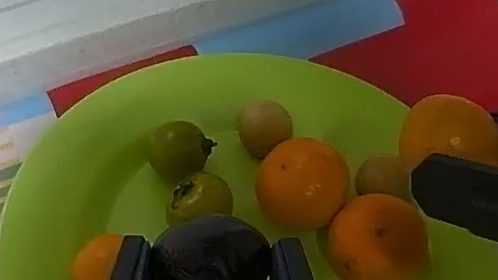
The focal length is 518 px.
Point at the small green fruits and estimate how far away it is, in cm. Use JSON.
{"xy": [179, 147], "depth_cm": 22.7}
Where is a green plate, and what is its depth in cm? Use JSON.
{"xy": [66, 189], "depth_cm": 22.1}
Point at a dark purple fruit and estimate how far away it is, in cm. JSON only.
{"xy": [211, 268], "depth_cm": 10.6}
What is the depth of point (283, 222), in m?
0.213
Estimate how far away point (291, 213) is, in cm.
20.8
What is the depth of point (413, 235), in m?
0.190
